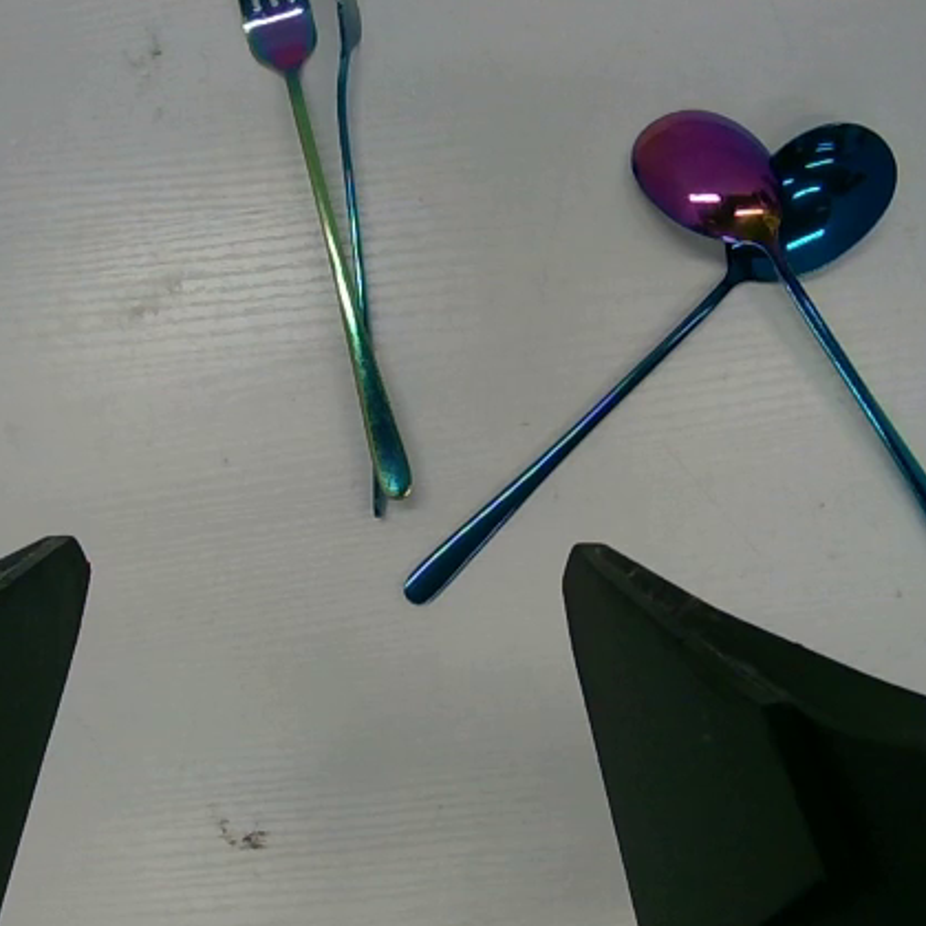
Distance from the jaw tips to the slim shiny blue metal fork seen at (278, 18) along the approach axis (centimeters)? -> 21.6 centimeters
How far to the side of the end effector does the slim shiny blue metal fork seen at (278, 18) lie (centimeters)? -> Left: 2.1 centimeters
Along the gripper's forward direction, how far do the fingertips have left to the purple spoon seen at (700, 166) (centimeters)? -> 16.6 centimeters
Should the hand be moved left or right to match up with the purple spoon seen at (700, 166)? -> Right
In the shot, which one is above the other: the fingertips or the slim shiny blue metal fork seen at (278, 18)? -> The slim shiny blue metal fork seen at (278, 18)
